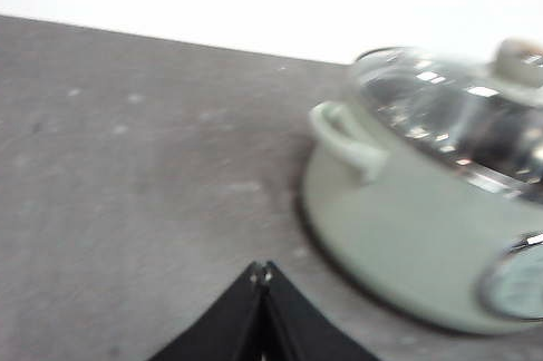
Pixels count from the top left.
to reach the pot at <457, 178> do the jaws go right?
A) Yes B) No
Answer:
A)
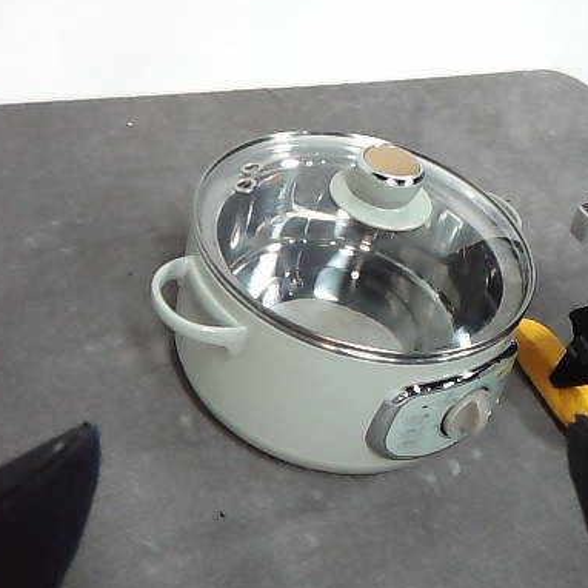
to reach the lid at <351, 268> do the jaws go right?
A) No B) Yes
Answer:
B)
